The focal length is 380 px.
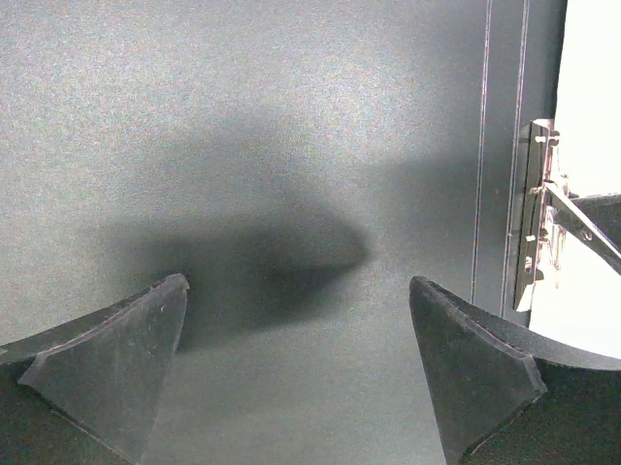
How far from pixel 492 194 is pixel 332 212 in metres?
0.081

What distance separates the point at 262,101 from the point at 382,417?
0.533ft

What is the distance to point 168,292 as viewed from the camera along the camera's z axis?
132mm

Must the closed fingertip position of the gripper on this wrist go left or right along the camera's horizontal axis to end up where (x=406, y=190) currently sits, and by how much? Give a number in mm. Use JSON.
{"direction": "right", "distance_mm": 48}

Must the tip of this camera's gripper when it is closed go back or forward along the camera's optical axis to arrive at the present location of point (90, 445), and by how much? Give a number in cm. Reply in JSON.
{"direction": "back", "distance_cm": 6.3}

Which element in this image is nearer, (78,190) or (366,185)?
(78,190)

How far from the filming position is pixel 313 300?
0.557ft

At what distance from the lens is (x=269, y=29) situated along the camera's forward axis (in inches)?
5.45

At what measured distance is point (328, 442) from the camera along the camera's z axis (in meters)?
0.191

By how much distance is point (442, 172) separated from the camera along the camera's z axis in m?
0.171

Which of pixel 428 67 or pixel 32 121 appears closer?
pixel 32 121

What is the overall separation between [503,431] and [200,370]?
0.407 feet

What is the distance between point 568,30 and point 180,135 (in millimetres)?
173

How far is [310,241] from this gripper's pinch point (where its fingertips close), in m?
0.022

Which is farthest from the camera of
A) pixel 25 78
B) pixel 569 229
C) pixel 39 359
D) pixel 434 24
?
pixel 569 229

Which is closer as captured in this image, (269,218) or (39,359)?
(39,359)

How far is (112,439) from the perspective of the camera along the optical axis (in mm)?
95

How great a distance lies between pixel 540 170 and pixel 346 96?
0.348 feet

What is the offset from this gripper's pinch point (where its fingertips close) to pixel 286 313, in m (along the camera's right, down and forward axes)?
(-0.005, 0.015, 0.019)

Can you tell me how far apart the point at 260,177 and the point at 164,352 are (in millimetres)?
73

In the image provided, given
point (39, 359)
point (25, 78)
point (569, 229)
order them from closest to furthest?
point (39, 359) < point (25, 78) < point (569, 229)

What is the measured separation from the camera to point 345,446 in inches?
7.64

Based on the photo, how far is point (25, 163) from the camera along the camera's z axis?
12.8 cm

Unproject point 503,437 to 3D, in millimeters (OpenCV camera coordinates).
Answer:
(39, 41, 77)

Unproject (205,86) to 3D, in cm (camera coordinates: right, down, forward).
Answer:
(-3.9, -5.5, 13.7)

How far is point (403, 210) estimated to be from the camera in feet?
0.559

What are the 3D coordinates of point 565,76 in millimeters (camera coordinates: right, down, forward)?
(116, -74, 173)
